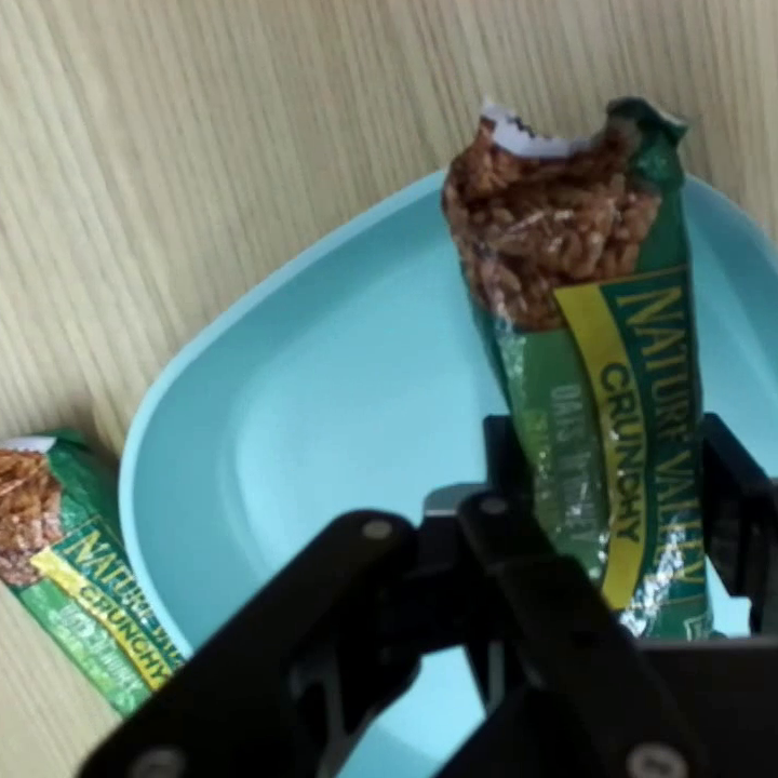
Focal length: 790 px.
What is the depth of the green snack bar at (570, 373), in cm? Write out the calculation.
Physical size ≈ 3.6 cm
Edge pixels: (498, 378), (697, 365)
Size in the image = √((697 - 498)² + (378 - 365)²) = 199 px
Distance from the camera = focal length × physical size / size in the image = 790 × 3.6 / 199 = 14.3 cm
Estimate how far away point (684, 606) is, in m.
0.15
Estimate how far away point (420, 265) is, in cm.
21.0
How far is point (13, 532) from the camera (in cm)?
22.3
